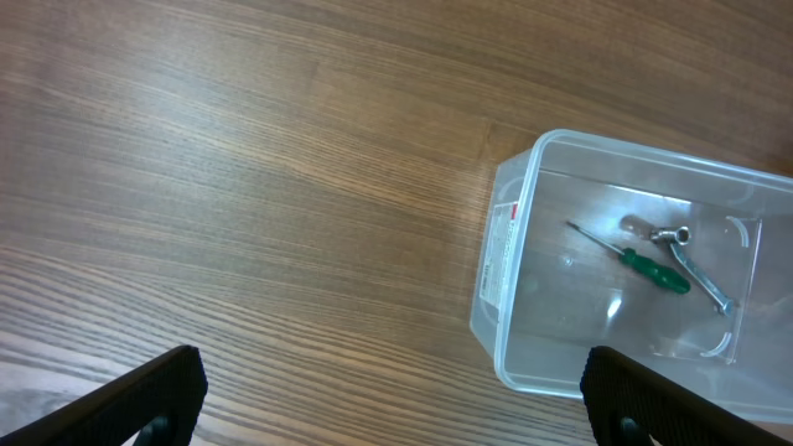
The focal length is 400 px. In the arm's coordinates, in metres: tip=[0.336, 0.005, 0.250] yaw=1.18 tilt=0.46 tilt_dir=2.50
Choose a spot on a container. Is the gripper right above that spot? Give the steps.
Container: pixel (563, 302)
Where the gripper would land: (360, 258)
Error right in the picture ≈ 0.194 m
Error up in the picture ≈ -0.041 m
Picture right, in the arm's axes = (cos(yaw), sin(yaw)) = (cos(1.18), sin(1.18)) = (0.381, 0.925)
Picture up, in the arm's axes = (-sin(yaw), cos(yaw)) = (-0.925, 0.381)
Move = error right · picture right + error up · picture up = 0.194 · (0.381, 0.925) + (-0.041) · (-0.925, 0.381) = (0.112, 0.164) m
New position = tip + move = (0.336, 0.005) + (0.112, 0.164) = (0.448, 0.169) m
Distance to move = √(0.112² + 0.164²) = 0.199 m
Lined up (within 0.02 m)? 0.199 ≥ 0.02, so no
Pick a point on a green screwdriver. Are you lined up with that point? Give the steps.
Green screwdriver: pixel (664, 276)
Where the gripper would land: (360, 258)
Error right in the picture ≈ 0.297 m
Error up in the picture ≈ -0.016 m
Picture right, in the arm's axes = (cos(yaw), sin(yaw)) = (cos(1.18), sin(1.18)) = (0.381, 0.925)
Picture up, in the arm's axes = (-sin(yaw), cos(yaw)) = (-0.925, 0.381)
Move = error right · picture right + error up · picture up = 0.297 · (0.381, 0.925) + (-0.016) · (-0.925, 0.381) = (0.128, 0.269) m
New position = tip + move = (0.336, 0.005) + (0.128, 0.269) = (0.464, 0.274) m
Distance to move = √(0.128² + 0.269²) = 0.298 m
Lined up (within 0.02 m)? 0.298 ≥ 0.02, so no
